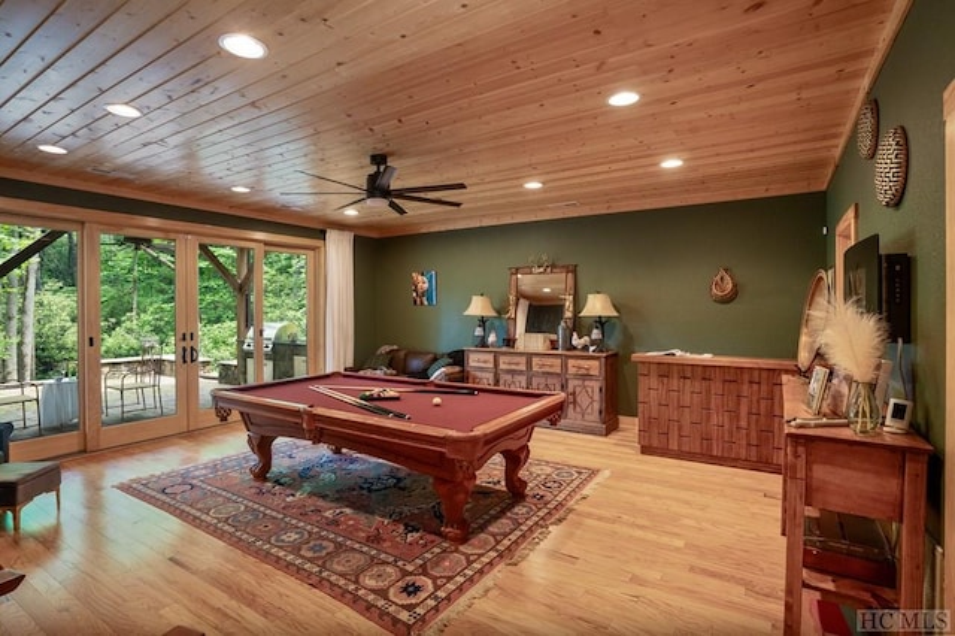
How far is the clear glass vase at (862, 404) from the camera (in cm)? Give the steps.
Opposite edges: (864, 382), (864, 434)
Real span ≈ 18.3 cm
Apparent span = 434 − 382 = 52 px
Focal length ≈ 480 px
Distance = focal length × real span ÷ apparent span = 480 × 18.3 ÷ 52 = 168.9 cm
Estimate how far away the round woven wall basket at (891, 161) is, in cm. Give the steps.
Opposite edges: (895, 126), (894, 207)
Real span ≈ 32.5 cm
Apparent span = √((895 − 894)² + (207 − 126)²) = 81 px
Distance = focal length × real span ÷ apparent span = 480 × 32.5 ÷ 81 = 192.6 cm
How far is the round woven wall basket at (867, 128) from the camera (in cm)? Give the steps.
Opposite edges: (867, 99), (867, 160)
Real span ≈ 29.5 cm
Apparent span = 160 − 99 = 61 px
Distance = focal length × real span ÷ apparent span = 480 × 29.5 ÷ 61 = 232.1 cm
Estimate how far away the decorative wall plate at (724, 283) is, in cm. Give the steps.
Opposite edges: (724, 267), (724, 304)
Real span ≈ 38.7 cm
Apparent span = 304 − 267 = 37 px
Distance = focal length × real span ÷ apparent span = 480 × 38.7 ÷ 37 = 502.1 cm
